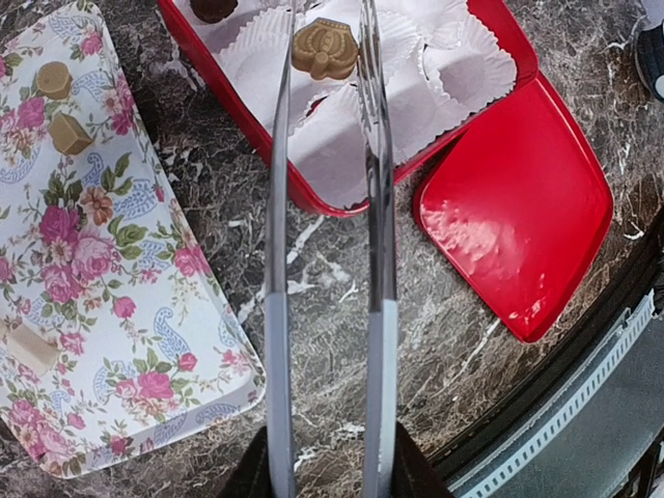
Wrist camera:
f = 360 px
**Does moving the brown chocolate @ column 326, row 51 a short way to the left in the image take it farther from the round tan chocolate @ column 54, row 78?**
no

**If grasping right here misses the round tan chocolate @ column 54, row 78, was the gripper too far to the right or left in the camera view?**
right

